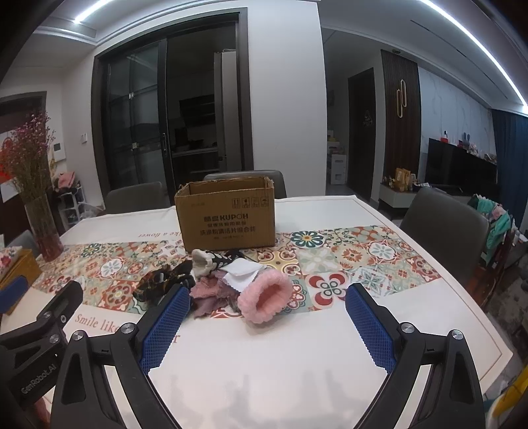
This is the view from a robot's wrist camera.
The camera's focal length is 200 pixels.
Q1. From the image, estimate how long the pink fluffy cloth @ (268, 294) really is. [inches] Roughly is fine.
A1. 4in

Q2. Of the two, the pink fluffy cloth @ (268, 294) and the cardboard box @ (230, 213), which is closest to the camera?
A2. The pink fluffy cloth

